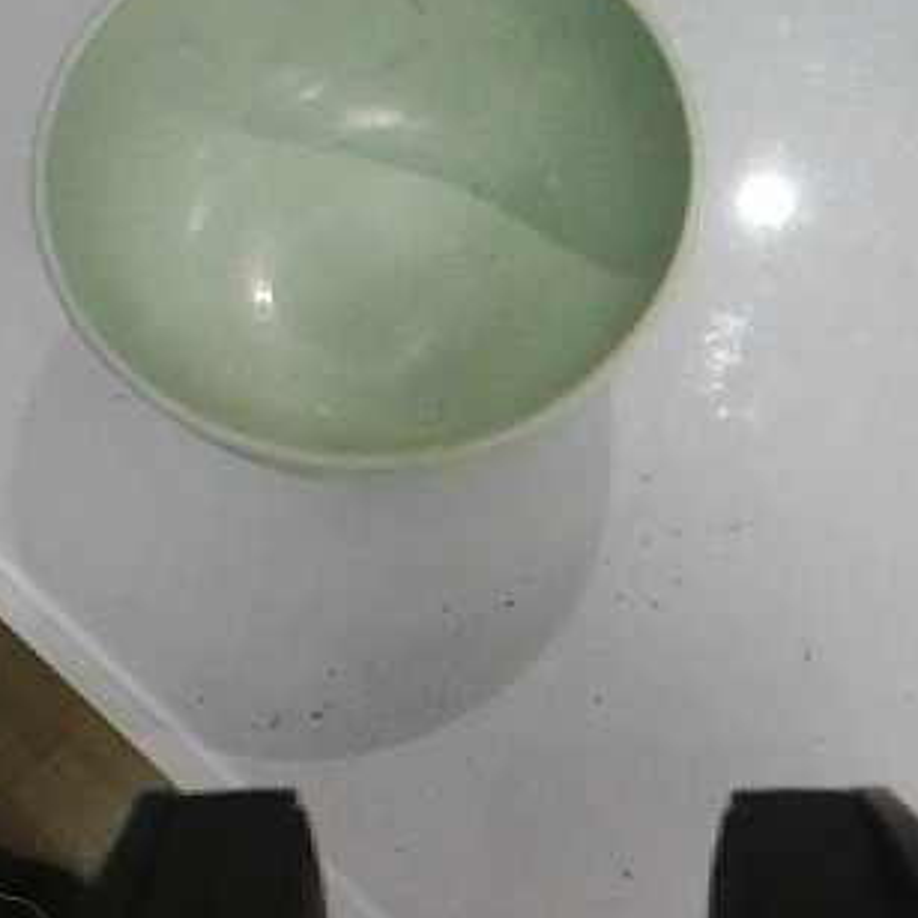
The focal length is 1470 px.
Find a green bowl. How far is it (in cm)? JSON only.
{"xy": [366, 145], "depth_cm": 34.8}
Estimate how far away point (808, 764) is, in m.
0.32
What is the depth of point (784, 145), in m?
0.37
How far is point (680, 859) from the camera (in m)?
0.31
